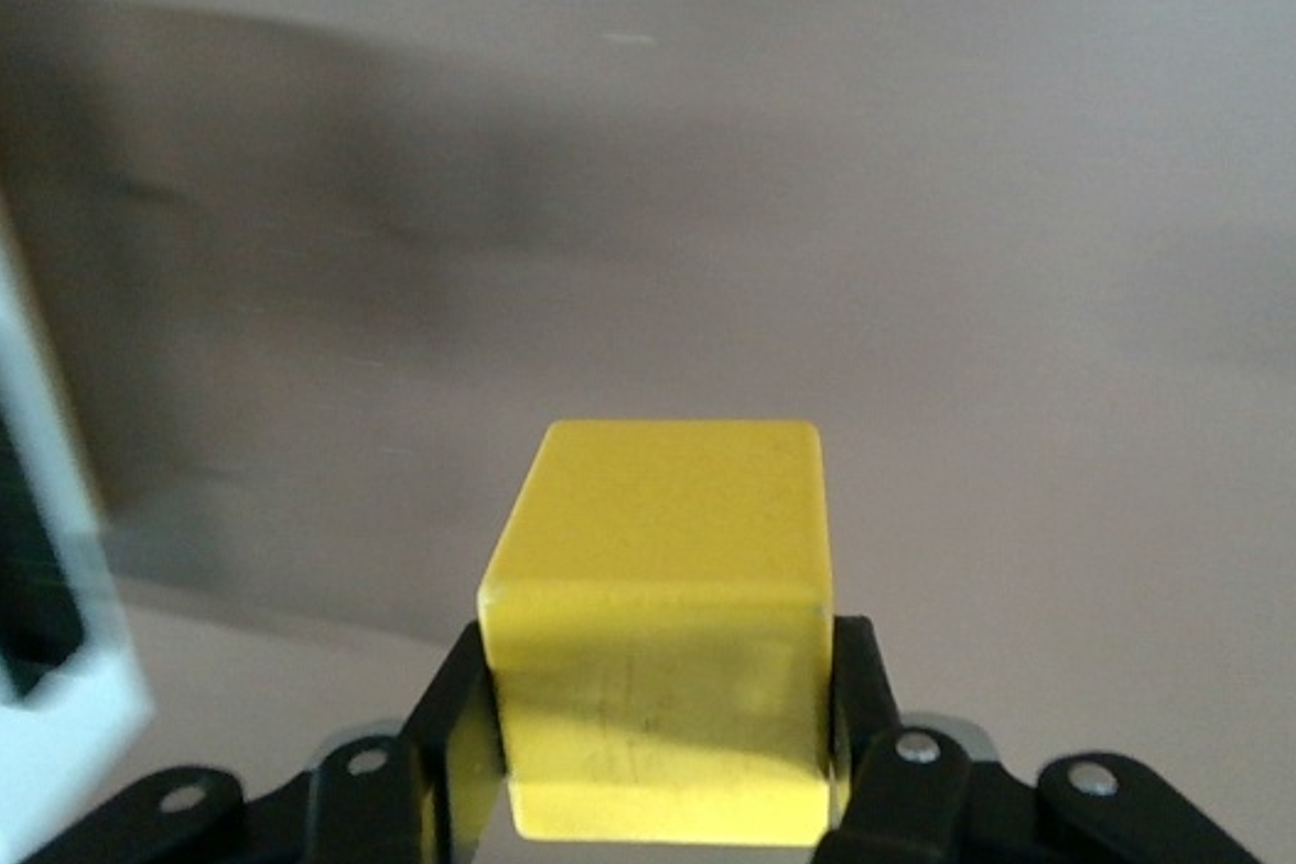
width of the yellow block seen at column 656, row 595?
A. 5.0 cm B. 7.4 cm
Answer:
A. 5.0 cm
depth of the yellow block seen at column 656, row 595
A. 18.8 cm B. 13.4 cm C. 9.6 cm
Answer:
B. 13.4 cm
